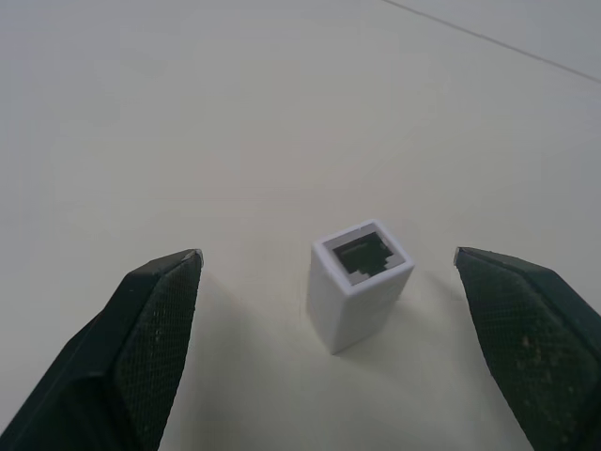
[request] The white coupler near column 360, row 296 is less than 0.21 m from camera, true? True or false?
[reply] True.
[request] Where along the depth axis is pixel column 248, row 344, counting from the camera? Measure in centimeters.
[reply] 11.0
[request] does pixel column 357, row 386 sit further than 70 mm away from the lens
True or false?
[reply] True.
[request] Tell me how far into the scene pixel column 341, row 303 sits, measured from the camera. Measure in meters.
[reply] 0.090
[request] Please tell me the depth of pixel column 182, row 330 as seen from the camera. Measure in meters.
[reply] 0.084
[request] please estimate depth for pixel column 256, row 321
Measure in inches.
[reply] 4.5
